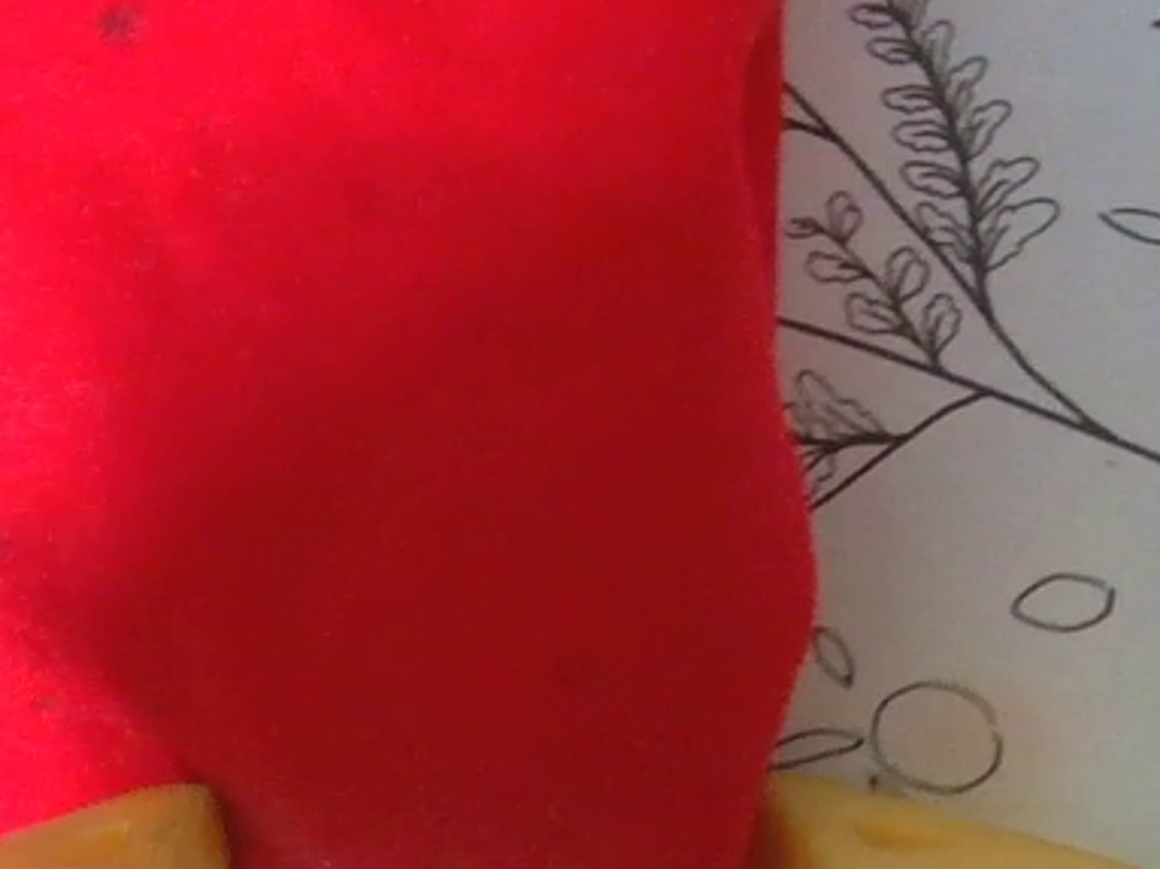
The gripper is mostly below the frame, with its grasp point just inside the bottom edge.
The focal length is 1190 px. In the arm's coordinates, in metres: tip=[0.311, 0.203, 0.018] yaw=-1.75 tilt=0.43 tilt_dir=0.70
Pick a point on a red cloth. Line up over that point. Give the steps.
Red cloth: at (137, 140)
Going straight down, the gripper lands at: (487, 834)
Error right in the picture ≈ -0.027 m
Error up in the picture ≈ 0.054 m
Picture right, in the arm's axes = (cos(yaw), sin(yaw)) = (cos(-1.75), sin(-1.75)) = (-0.178, -0.984)
Picture up, in the arm's axes = (-sin(yaw), cos(yaw)) = (0.984, -0.178)
Move = error right × picture right + error up × picture up = -0.027 × (-0.178, -0.984) + 0.054 × (0.984, -0.178) = (0.058, 0.017) m
Target = tip + move = (0.311, 0.203) + (0.058, 0.017) = (0.369, 0.220) m
Length of the move = √(0.058² + 0.017²) = 0.060 m
Lined up to begin with (within 0.02 m)? 0.060 ≥ 0.02, so no
